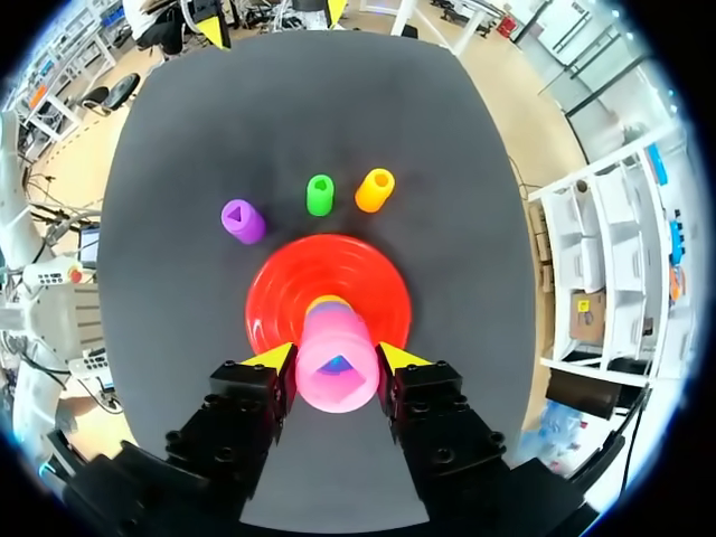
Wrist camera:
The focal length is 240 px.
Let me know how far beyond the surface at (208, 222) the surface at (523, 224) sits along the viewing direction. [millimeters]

46

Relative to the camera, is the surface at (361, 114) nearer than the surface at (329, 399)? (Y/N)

N

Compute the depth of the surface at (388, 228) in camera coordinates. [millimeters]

262

